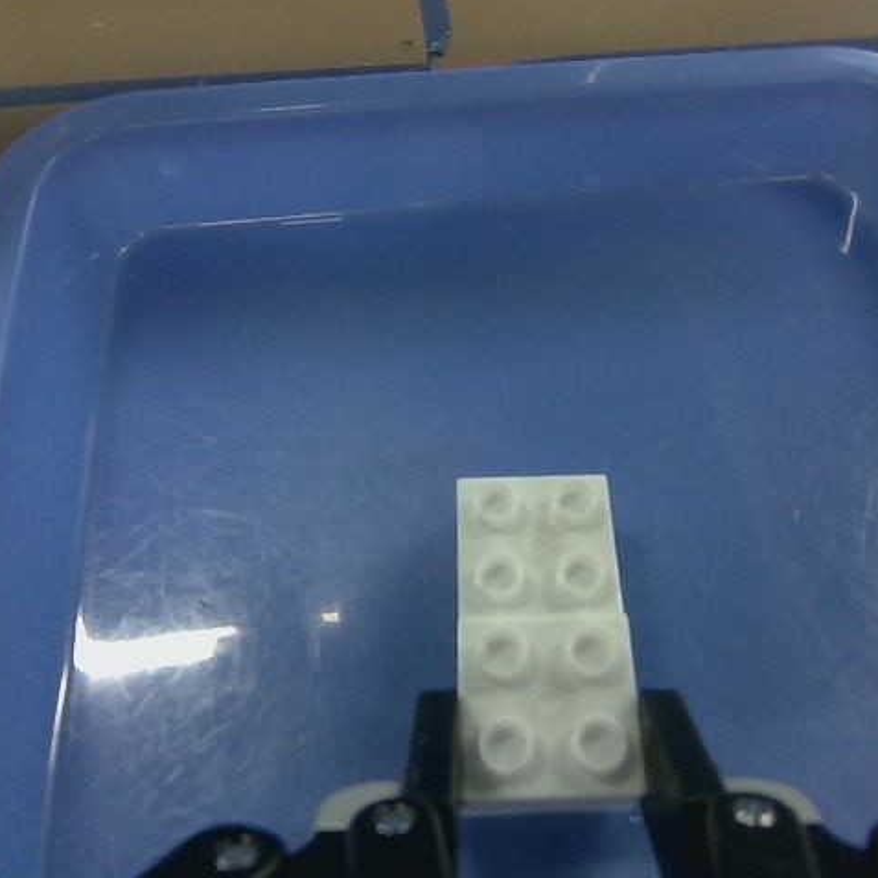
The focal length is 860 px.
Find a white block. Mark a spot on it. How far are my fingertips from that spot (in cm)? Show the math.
Where the fingertips would meet: pixel (548, 744), depth ≈ 16.0 cm
White block: pixel (549, 740), depth ≈ 14.9 cm
Forward = object depth - fingertip depth = 14.9 - 16.0 = -1.1 cm
Right of the fingertips ≈ -0.1 cm
Down from the fingertips ≈ -0.5 cm
Straight-line distance = √(forward² + right² + down²) = √((-1.1)² + (-0.1)² + (-0.5)²) = 1.2 cm
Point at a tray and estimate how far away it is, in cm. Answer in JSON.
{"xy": [753, 288], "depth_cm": 24.0}
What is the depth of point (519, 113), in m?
0.24
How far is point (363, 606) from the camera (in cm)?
18.7
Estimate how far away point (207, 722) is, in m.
0.17
